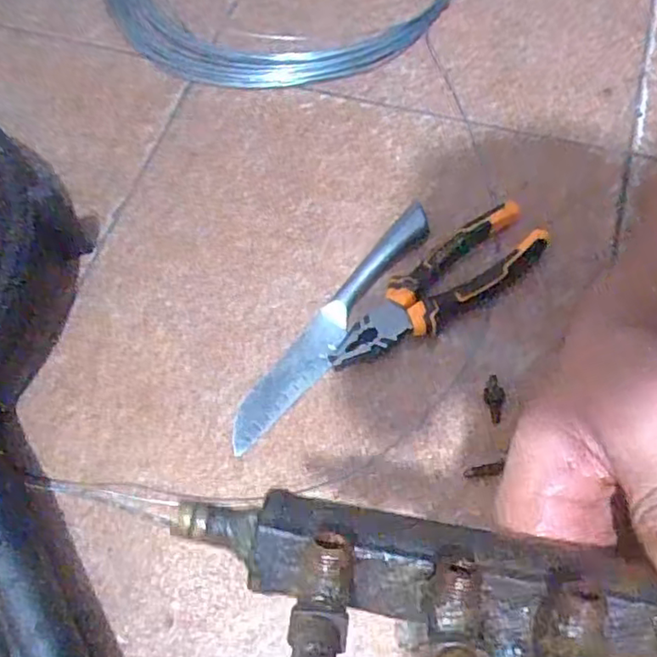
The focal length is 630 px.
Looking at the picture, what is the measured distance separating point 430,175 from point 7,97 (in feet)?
1.31

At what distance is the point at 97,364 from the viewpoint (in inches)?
18.71

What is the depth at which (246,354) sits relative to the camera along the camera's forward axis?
0.47 metres

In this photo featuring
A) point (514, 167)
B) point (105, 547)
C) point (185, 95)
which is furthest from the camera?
point (185, 95)

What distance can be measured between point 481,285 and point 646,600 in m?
0.32

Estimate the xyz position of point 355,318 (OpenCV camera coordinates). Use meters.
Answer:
(0.020, -0.007, 0.475)

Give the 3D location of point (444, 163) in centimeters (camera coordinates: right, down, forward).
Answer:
(9.9, -14.1, 53.5)

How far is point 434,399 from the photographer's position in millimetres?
449

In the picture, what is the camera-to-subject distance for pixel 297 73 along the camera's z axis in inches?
22.76

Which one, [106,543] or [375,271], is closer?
[106,543]

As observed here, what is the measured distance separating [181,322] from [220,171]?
14.9cm

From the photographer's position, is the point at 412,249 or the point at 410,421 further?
the point at 412,249

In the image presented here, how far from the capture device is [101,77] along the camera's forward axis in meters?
0.60

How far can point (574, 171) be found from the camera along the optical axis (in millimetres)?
526

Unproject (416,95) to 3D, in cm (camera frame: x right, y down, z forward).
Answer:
(8.1, -21.5, 57.6)

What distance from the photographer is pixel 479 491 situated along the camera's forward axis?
417mm

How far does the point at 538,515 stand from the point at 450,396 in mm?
264

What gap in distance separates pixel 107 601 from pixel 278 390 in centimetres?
17.5

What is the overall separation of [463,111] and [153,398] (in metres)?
0.36

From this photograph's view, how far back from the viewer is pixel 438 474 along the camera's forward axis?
426 mm

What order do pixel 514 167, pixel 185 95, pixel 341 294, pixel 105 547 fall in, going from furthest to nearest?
pixel 185 95, pixel 514 167, pixel 341 294, pixel 105 547

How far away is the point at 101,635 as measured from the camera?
0.38 metres

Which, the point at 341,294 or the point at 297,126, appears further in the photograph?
the point at 297,126
